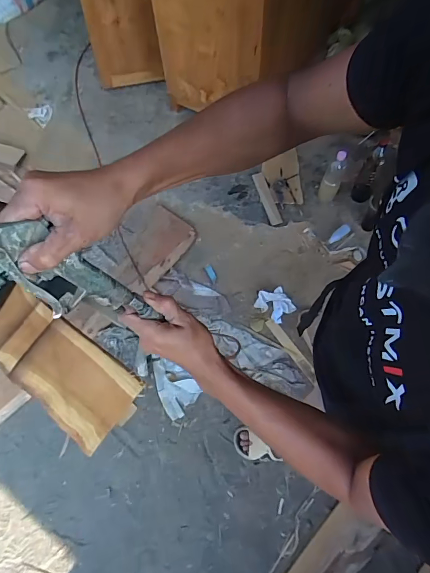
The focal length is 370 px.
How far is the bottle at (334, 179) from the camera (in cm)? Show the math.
Opposite edges: (343, 150), (323, 202)
Actual size ~ 22.8 cm
Size in the image = sqrt((343 - 323)**2 + (202 - 150)**2) = 56 px
Distance from the camera = focal length * actual size / size in the image = 370 * 22.8 / 56 = 150.6 cm
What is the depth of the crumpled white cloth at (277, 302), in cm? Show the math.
Opposite edges: (257, 293), (282, 321)
Actual size ~ 15.6 cm
Size in the image = sqrt((282 - 257)**2 + (321 - 293)**2) = 38 px
Distance from the camera = focal length * actual size / size in the image = 370 * 15.6 / 38 = 151.9 cm
